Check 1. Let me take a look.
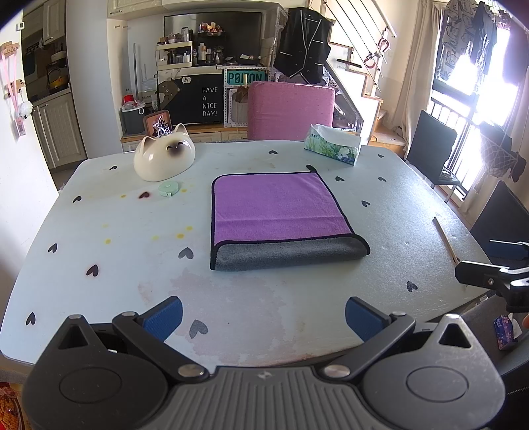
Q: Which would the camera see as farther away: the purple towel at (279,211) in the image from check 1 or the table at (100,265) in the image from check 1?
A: The purple towel.
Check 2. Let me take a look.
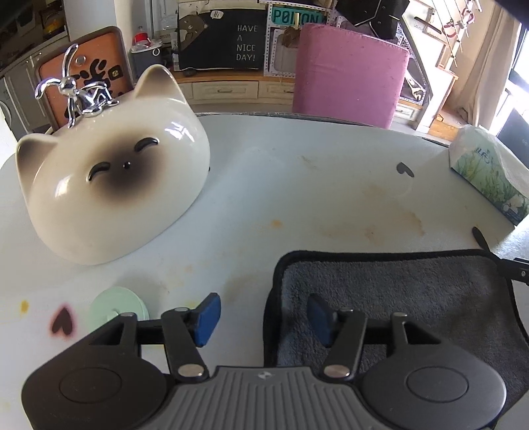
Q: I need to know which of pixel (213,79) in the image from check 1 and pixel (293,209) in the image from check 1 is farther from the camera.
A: Pixel (213,79) in the image from check 1.
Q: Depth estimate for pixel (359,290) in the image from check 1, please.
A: 39.8 centimetres.
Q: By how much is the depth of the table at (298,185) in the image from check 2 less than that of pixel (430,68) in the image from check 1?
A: 154.3 centimetres.
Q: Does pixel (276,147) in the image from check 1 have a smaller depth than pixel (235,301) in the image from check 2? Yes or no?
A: No.
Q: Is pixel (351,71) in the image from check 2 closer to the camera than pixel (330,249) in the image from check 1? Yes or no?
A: No.
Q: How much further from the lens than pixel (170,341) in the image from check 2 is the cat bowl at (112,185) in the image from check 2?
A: 5.6 centimetres.
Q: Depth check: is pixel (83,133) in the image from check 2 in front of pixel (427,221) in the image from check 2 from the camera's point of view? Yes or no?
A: Yes.
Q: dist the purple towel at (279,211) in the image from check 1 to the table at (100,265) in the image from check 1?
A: 38.2 centimetres.
